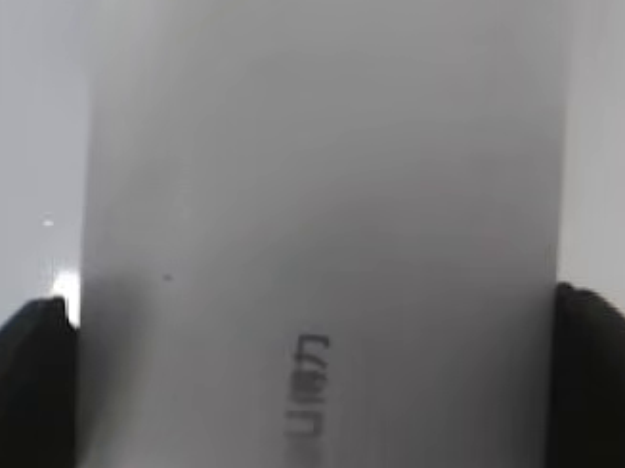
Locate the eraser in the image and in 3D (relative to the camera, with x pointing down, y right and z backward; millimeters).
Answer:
(314, 121), at (-13, 0, -109)

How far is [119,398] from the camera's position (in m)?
0.114

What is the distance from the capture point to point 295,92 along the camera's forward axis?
0.109 m

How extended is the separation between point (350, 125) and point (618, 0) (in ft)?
0.681

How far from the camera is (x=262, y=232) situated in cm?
11.0

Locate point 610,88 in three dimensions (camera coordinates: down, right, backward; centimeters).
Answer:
(-4.5, 9.3, -29.1)

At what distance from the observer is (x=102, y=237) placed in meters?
0.116

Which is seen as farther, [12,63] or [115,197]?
[12,63]

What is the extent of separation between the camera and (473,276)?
11.3cm

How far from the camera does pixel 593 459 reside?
0.340 feet

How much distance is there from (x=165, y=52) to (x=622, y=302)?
0.749ft

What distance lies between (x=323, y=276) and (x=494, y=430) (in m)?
0.029

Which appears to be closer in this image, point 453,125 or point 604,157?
point 453,125

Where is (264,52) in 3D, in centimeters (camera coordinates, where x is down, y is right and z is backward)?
(-2.1, -0.6, -10.9)

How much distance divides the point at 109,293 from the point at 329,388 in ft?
0.095

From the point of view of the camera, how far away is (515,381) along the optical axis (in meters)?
0.117

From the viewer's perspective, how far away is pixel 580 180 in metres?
0.294
